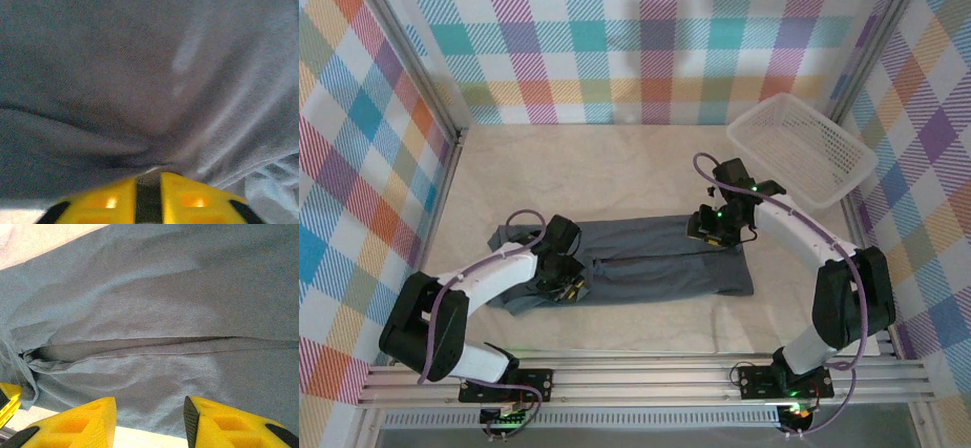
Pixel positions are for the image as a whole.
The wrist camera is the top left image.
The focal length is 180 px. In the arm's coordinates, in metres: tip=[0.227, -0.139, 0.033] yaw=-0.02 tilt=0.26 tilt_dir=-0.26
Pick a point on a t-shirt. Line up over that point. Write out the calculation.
T-shirt: at (140, 70)
Going straight down, the gripper lands at: (148, 181)
Offset right in the image ≈ 0.001 m
Offset up in the image ≈ 0.052 m
Image right, in the arm's axes = (cos(yaw), sin(yaw)) = (cos(-0.02), sin(-0.02)) = (1.000, -0.020)
Image up, in the arm's axes = (-sin(yaw), cos(yaw)) = (0.020, 1.000)
Move = offset right × image right + offset up × image up = 0.001 × (1.000, -0.020) + 0.052 × (0.020, 1.000) = (0.002, 0.052) m
New position = tip + move = (0.227, -0.139) + (0.002, 0.052) = (0.229, -0.087) m
Distance to move = √(0.002² + 0.052²) = 0.052 m
Lined up already (within 0.02 m)? 0.052 ≥ 0.02, so no
